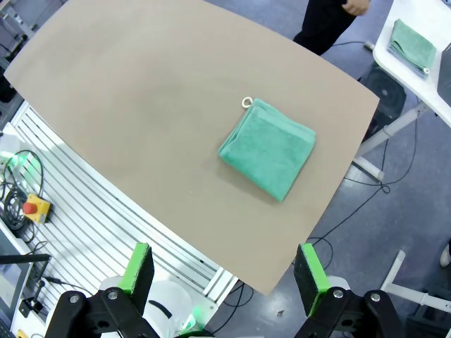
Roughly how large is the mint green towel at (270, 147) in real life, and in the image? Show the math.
True span ≈ 16.9 cm
Edges: (238, 124), (299, 168)
Span in pixels = √((299 − 238)² + (168 − 124)²) = 75 px
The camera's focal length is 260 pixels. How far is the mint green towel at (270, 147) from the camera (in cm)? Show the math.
Distance = focal length × true span / span in pixels = 260 × 16.9 / 75 = 58.6 cm
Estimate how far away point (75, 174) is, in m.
0.72
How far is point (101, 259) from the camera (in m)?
0.67
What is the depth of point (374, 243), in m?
1.38
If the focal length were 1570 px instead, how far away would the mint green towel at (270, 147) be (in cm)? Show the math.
Distance = focal length × true span / span in pixels = 1570 × 16.9 / 75 = 353.8 cm
